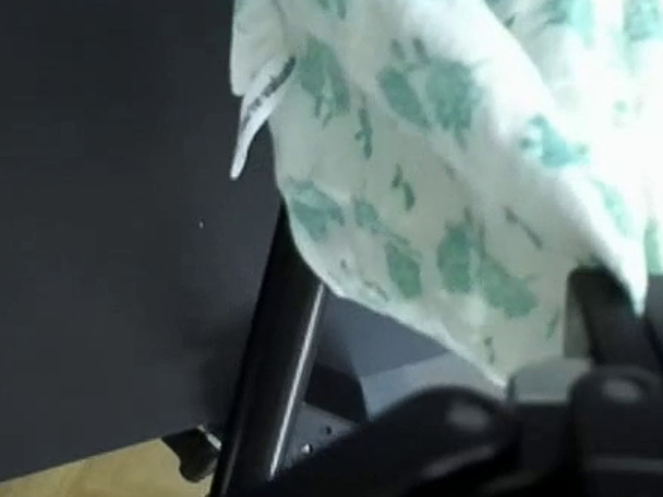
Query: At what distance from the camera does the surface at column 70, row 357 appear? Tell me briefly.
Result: Around 564 mm.
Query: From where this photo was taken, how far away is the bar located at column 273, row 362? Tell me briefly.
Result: 318 mm.
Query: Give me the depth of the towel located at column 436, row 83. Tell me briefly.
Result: Maybe 172 mm.
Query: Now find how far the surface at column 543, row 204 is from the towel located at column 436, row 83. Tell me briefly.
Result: roughly 26 mm
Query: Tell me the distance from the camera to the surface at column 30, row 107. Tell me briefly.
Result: Around 475 mm.
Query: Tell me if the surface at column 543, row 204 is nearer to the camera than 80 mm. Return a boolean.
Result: false
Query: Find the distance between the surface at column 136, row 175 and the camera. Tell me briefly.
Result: It's about 503 mm away.
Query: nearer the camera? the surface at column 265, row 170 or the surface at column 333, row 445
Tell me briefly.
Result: The surface at column 333, row 445, I think.
